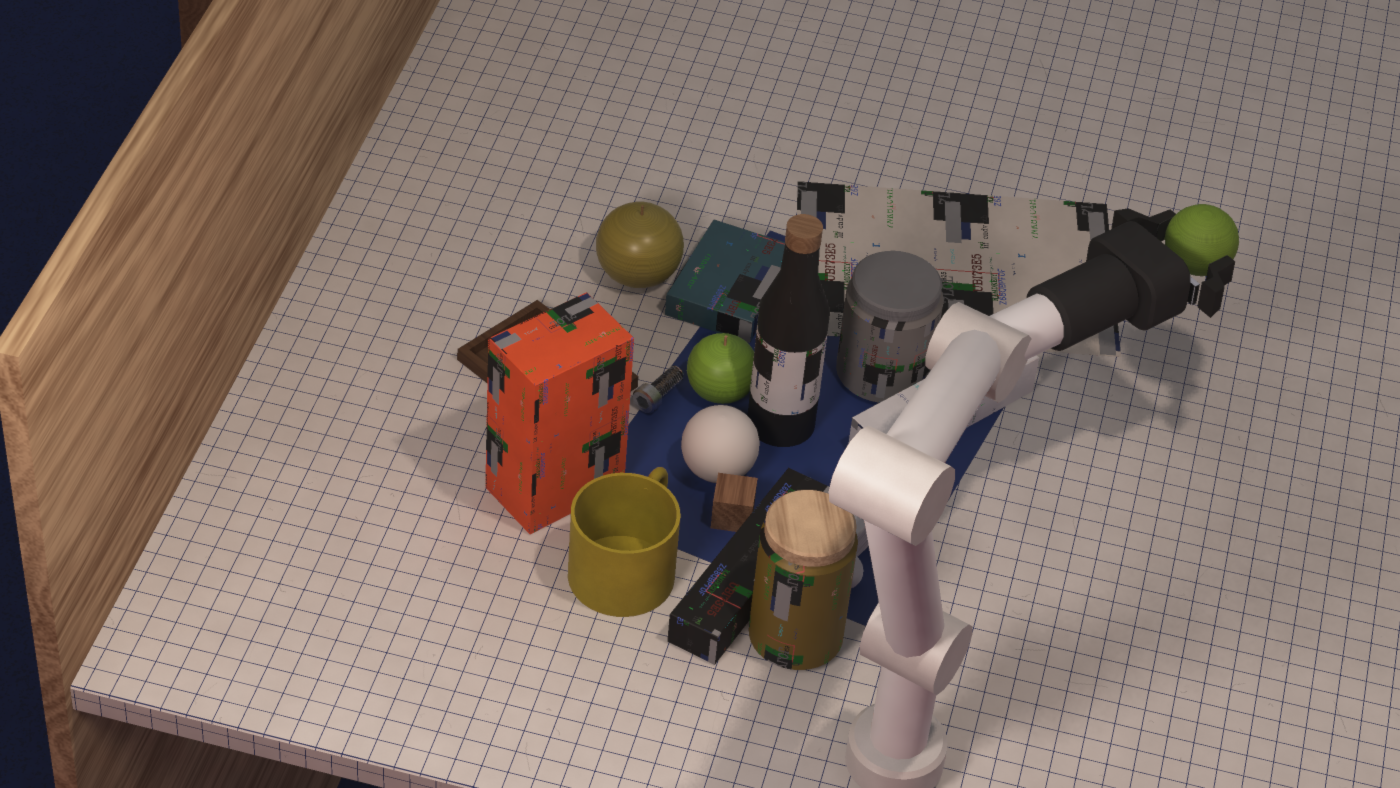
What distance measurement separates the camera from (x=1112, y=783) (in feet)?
7.620

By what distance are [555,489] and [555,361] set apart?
0.137 metres

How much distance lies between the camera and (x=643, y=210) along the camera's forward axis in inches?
104.21

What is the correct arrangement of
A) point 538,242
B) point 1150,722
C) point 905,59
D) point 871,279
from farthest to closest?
point 905,59, point 538,242, point 871,279, point 1150,722

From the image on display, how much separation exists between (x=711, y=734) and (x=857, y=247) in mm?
599

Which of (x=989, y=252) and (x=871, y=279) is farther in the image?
(x=989, y=252)

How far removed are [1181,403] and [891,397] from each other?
10.90 inches

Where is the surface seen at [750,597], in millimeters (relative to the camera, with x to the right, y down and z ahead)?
(41, 165, 2391)

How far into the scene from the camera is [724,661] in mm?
2385

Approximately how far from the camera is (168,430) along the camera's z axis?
2.421m

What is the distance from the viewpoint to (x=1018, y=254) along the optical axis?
9.044ft

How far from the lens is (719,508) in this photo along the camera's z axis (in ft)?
8.097

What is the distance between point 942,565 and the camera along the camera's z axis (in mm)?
2474

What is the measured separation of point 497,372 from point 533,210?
39.9 cm

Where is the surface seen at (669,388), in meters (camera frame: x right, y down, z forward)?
(-0.027, -0.005, 2.583)

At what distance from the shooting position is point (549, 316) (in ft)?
7.869
